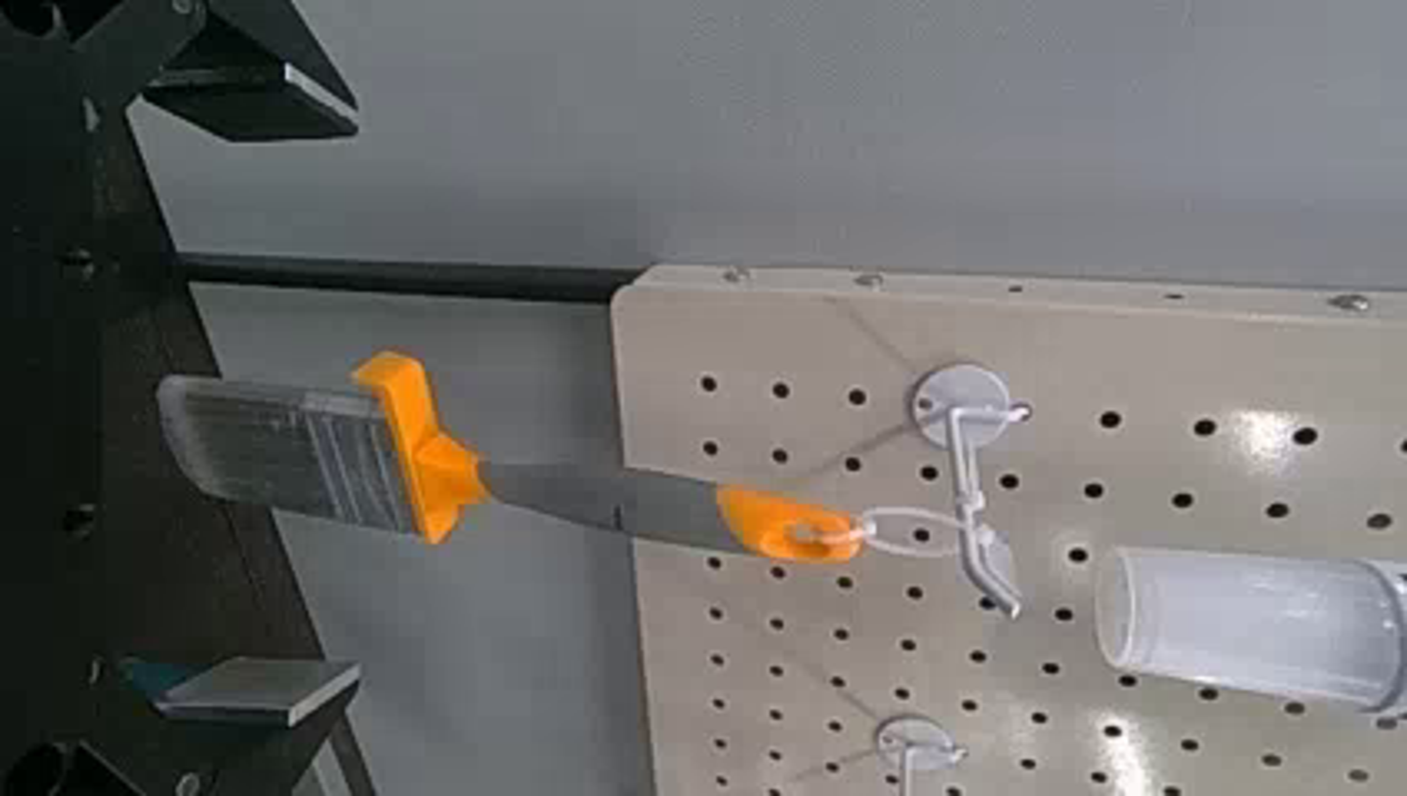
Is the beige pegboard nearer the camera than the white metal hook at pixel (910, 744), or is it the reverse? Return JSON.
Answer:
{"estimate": "beige pegboard"}
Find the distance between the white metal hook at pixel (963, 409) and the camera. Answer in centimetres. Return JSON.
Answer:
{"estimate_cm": 25.4}
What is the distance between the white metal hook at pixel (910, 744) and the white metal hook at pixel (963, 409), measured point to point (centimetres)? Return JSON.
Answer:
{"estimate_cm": 17.5}
